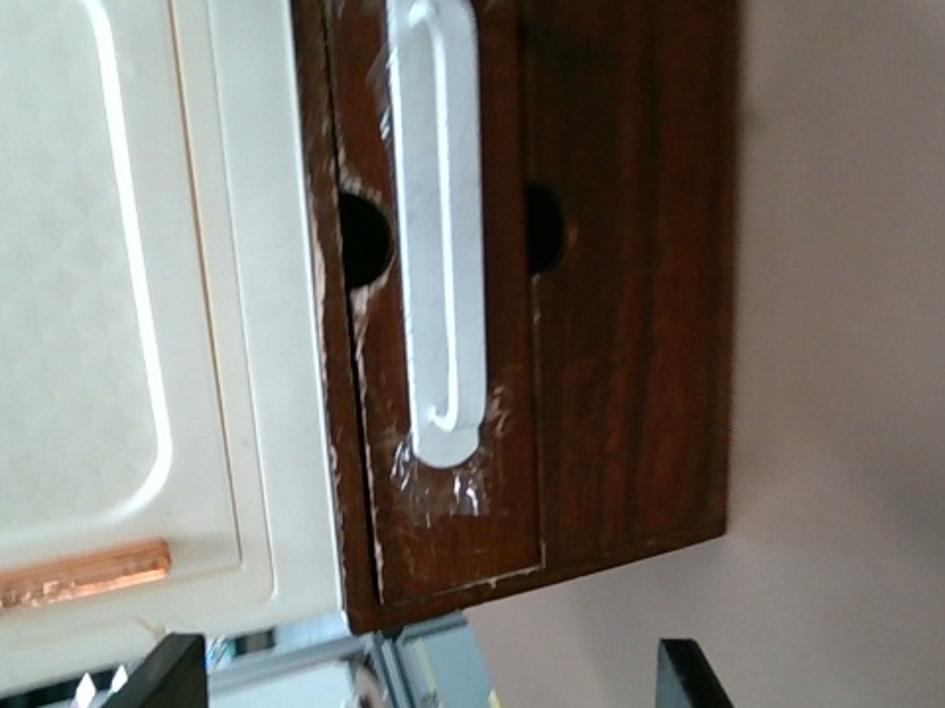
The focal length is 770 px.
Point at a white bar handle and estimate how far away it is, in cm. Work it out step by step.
Pixel: (438, 221)
Edges: (397, 206), (480, 202)
Span in the image = √((480 − 397)² + (206 − 202)²) = 83 px
Actual span ≈ 3.2 cm
Distance from the camera = focal length × actual span / span in the image = 770 × 3.2 / 83 = 29.7 cm
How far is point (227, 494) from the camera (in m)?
0.30
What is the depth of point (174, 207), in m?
0.27
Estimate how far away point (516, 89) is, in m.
0.31
